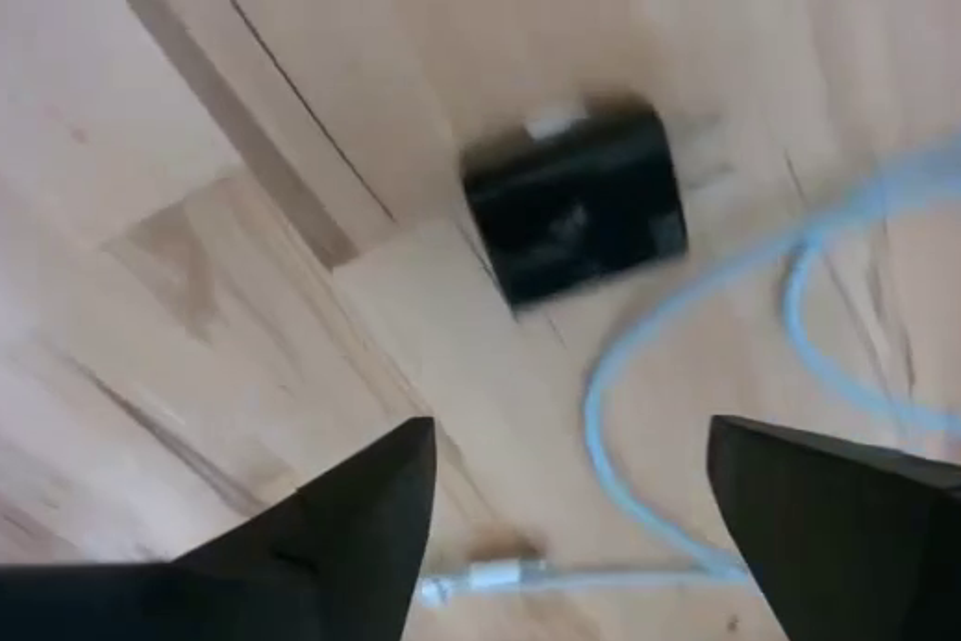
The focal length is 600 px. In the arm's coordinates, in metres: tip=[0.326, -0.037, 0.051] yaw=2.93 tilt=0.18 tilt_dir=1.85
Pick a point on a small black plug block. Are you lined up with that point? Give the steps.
Small black plug block: at (576, 201)
Spot straight below the gripper: (540, 316)
Gap right in the picture ≈ 0.006 m
Gap up in the picture ≈ 0.032 m
Picture right, in the arm's axes = (cos(yaw), sin(yaw)) = (cos(2.93), sin(2.93)) = (-0.978, 0.210)
Picture up, in the arm's axes = (-sin(yaw), cos(yaw)) = (-0.210, -0.978)
Move = gap right × picture right + gap up × picture up = 0.006 × (-0.978, 0.210) + 0.032 × (-0.210, -0.978) = (-0.013, -0.030) m
Goal = tip + move = (0.326, -0.037) + (-0.013, -0.030) = (0.313, -0.067) m
Length of the move = √((-0.013)² + (-0.030)²) = 0.033 m
Lined up (within 0.02 m)? 0.033 ≥ 0.02, so no
